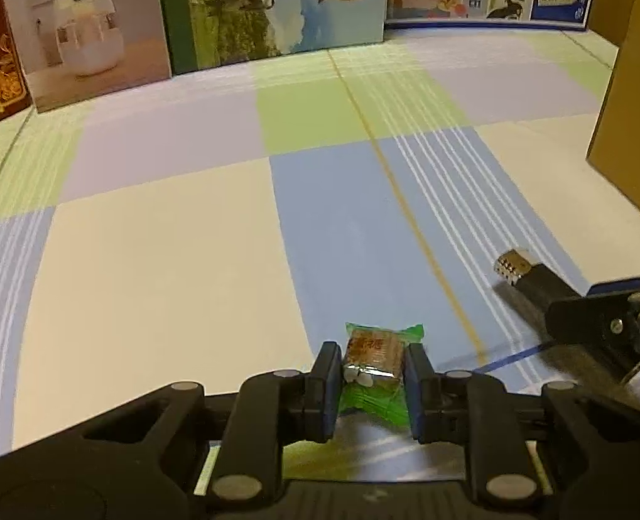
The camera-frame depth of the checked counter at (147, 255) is 25 cm.
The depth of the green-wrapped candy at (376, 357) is 16 cm.
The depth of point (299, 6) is 37 cm.
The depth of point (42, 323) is 21 cm.
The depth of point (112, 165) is 30 cm.
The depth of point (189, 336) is 21 cm.
